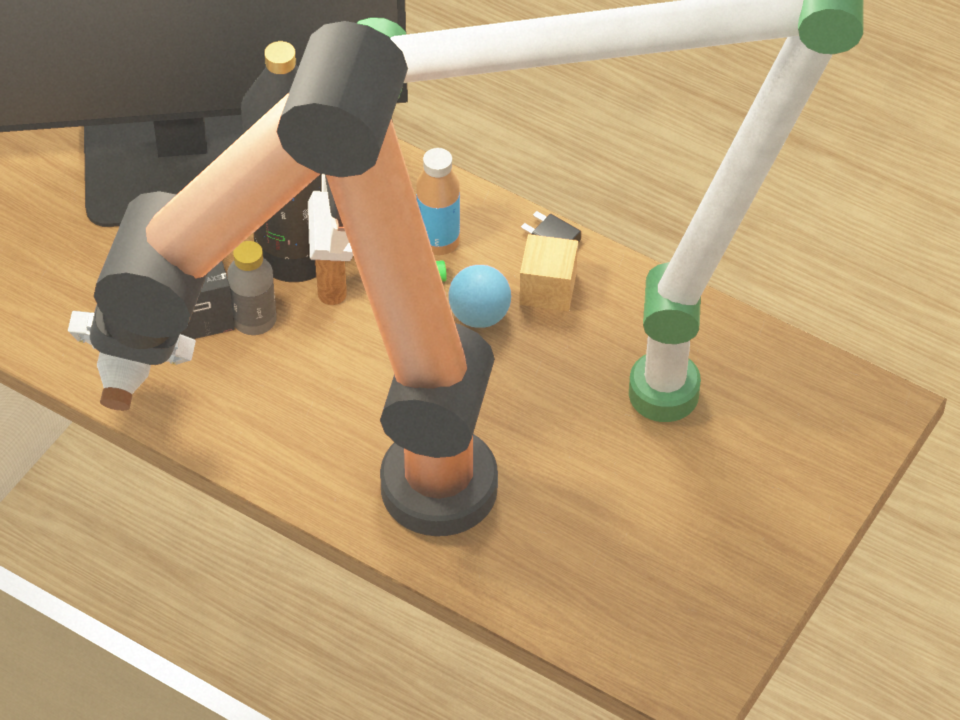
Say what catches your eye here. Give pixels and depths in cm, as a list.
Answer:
- bottle (252, 290): 281.4 cm
- block (548, 272): 285.8 cm

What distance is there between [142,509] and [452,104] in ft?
2.809

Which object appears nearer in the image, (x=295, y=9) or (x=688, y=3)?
(x=688, y=3)

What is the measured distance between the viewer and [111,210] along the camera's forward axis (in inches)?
116.80

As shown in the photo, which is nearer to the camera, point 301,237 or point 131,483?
point 301,237

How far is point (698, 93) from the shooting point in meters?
4.122

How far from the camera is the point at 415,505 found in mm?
2698

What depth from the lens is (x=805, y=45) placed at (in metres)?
2.356

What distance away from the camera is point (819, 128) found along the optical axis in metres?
4.079

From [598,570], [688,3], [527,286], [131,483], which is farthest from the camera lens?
[131,483]

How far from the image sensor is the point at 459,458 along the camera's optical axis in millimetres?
2662

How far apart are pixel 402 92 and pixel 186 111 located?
0.237 meters

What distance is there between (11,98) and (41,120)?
4.7 cm

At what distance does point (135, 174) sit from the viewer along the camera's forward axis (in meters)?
2.999

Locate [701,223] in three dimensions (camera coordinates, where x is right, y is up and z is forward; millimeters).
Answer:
(212, 131, 2582)

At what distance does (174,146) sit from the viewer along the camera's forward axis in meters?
3.004

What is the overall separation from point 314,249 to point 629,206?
1.410 m

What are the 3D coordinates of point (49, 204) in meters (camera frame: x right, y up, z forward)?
(-0.477, 0.172, 2.985)
